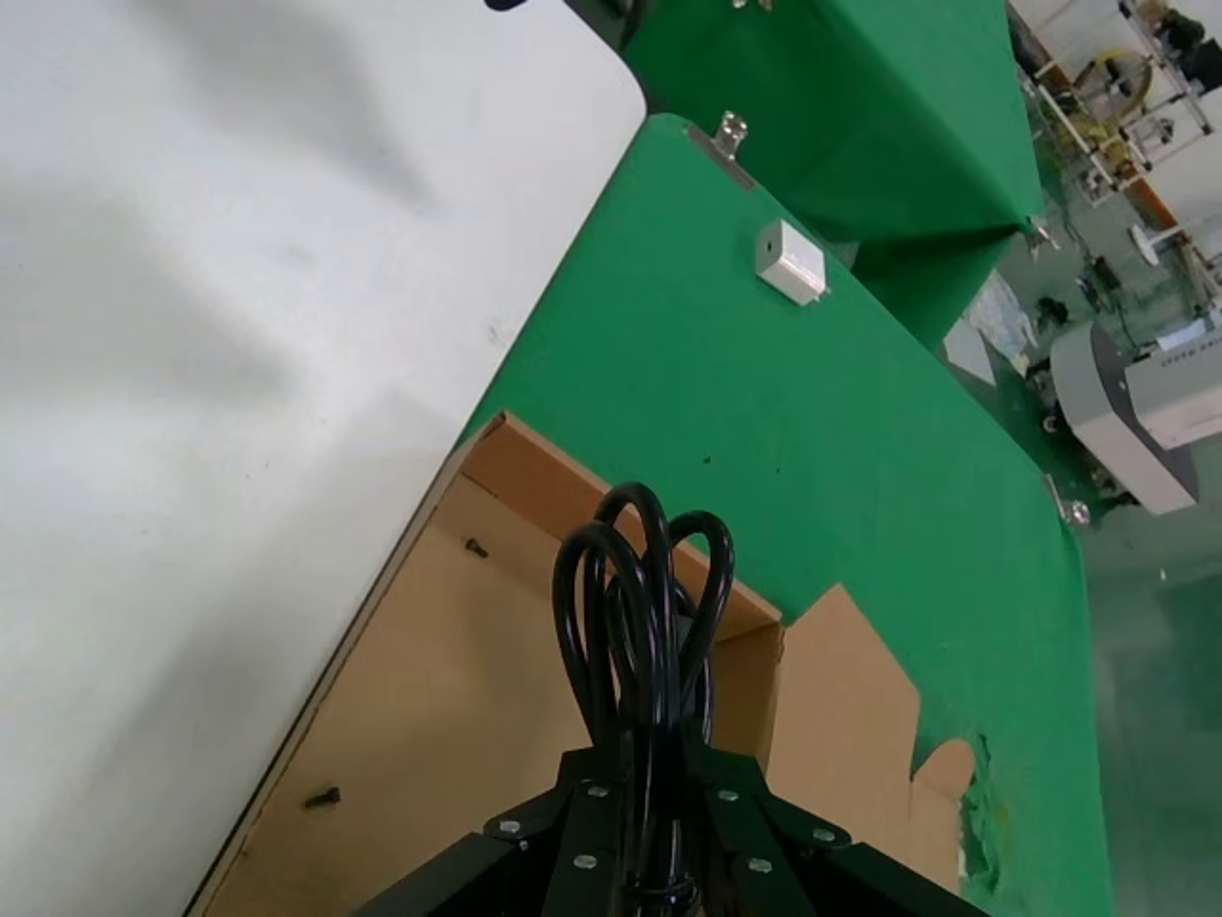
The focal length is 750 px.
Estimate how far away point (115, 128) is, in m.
0.314
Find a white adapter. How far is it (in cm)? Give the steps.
Pixel: (793, 260)
Edges: (757, 237), (825, 290)
Size in pixels = √((825 - 757)² + (290 - 237)²) = 86 px
Real size ≈ 6.8 cm
Distance from the camera = focal length · real size / size in pixels = 750 · 6.8 / 86 = 59.3 cm
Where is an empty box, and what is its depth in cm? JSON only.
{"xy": [422, 709], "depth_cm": 29.6}
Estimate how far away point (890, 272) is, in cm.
118.3
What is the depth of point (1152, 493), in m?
2.794
